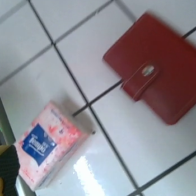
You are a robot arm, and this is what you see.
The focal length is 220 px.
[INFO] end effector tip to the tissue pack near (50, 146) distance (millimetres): 138
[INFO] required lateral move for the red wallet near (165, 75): right
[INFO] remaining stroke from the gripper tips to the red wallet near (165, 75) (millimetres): 130
